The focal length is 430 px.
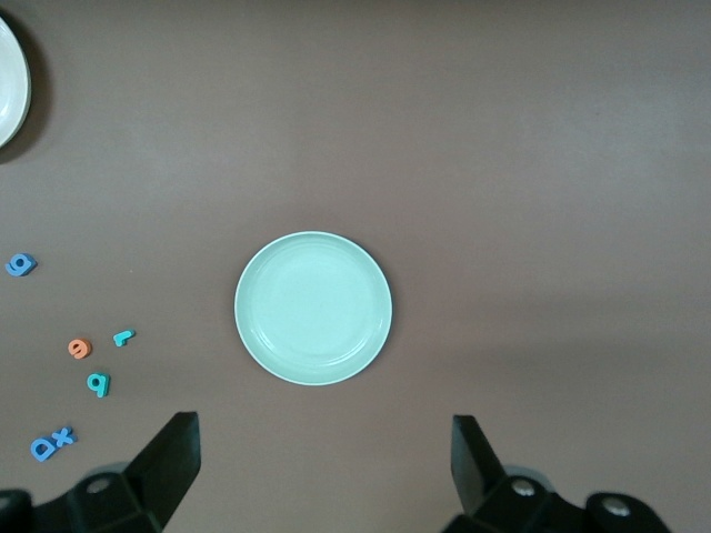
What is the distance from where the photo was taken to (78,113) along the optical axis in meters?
0.54

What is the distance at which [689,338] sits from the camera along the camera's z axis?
55.6 centimetres

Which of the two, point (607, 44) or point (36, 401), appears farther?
point (36, 401)

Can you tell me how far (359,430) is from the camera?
0.58 meters

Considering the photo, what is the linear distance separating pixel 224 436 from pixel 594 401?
1.655 feet

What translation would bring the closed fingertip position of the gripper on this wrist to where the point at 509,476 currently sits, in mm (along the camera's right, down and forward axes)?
(50, -6, -53)

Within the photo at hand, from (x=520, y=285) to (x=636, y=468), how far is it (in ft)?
0.99

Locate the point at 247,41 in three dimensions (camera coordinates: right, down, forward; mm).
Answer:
(-137, -279, 525)

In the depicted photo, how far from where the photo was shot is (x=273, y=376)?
0.58 meters

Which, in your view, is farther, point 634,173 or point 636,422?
point 636,422

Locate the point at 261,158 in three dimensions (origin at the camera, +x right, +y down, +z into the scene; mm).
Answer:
(-122, -139, 542)

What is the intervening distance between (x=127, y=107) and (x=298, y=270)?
0.30 meters

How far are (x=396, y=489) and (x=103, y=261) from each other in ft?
1.65

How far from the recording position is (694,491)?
579 millimetres

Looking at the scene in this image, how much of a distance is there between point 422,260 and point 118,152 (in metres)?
0.41

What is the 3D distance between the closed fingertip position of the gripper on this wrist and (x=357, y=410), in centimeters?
43.9

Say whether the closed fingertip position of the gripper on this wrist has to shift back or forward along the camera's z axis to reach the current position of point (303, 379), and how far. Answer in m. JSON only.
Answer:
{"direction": "forward", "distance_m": 0.395}

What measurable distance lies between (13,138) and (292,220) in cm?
37.4

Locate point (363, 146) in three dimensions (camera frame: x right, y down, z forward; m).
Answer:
(0.007, -0.153, 0.537)

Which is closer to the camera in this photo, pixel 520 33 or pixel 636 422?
pixel 520 33

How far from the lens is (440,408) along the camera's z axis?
0.58m

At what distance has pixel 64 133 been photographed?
1.787ft

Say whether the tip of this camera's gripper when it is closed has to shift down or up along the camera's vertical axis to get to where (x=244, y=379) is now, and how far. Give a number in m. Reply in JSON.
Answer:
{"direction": "down", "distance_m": 0.091}

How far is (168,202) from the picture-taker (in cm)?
55.2

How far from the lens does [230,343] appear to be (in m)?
0.57
